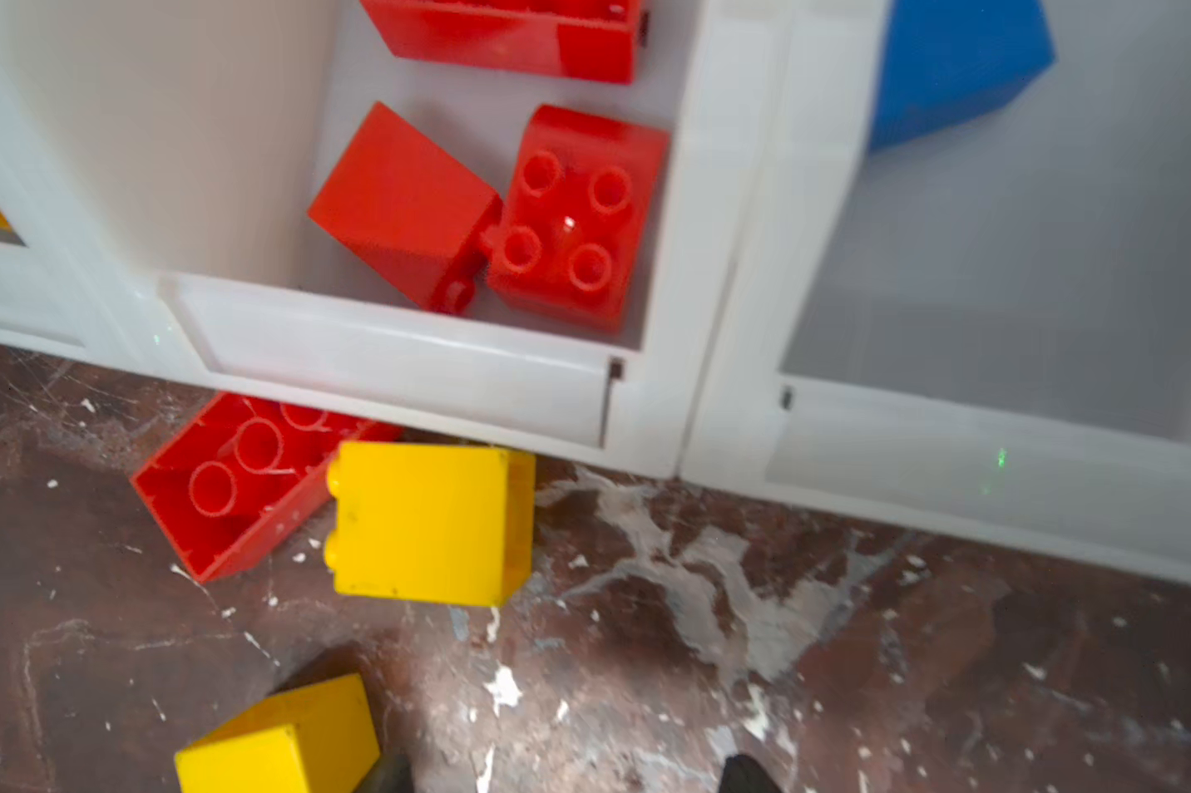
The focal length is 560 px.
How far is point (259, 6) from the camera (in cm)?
12.9
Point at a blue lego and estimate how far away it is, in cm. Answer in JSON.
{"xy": [970, 47], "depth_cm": 11.7}
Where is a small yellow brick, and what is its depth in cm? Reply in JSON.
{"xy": [432, 535], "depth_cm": 12.2}
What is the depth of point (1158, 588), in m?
0.13
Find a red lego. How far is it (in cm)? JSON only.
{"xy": [509, 12], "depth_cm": 12.5}
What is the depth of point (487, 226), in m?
0.14
